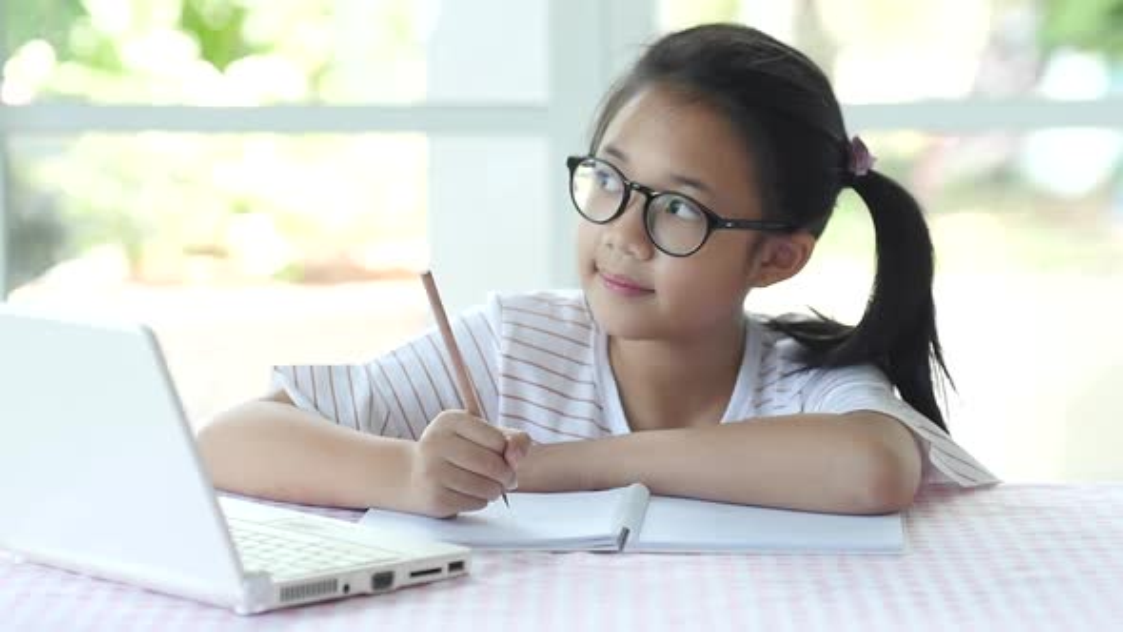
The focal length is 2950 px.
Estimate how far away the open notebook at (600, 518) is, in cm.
185.6
